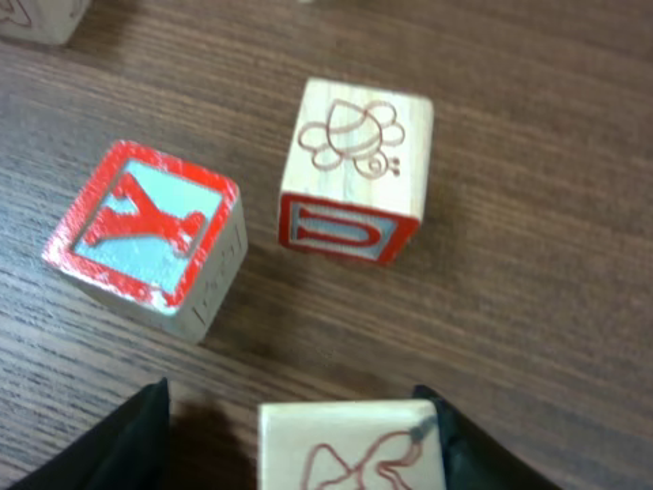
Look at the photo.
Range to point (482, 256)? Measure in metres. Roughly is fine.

0.12 metres

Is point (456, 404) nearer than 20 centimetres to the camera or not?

yes

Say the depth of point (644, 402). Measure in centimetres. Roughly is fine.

11 centimetres

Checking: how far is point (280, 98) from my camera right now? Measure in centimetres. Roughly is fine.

14 centimetres

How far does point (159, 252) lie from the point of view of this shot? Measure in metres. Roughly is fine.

0.08 metres

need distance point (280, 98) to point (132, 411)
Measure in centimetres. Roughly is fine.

10 centimetres

